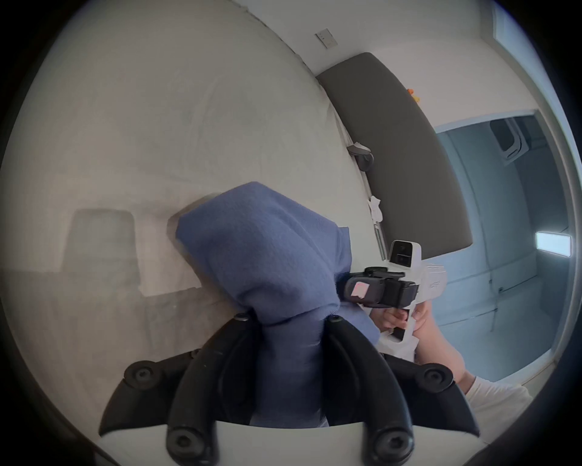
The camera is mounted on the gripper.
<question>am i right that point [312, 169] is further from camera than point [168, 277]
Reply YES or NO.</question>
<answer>YES</answer>
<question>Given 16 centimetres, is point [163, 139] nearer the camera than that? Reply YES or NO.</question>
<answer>YES</answer>
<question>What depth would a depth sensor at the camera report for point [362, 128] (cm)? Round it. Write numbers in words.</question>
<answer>eighty-four centimetres</answer>
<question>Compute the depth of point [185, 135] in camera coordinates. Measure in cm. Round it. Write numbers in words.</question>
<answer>ten centimetres</answer>
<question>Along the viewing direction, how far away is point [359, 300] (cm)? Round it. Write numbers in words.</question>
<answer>nineteen centimetres</answer>
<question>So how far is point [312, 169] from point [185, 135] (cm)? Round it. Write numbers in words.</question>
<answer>twenty-two centimetres</answer>
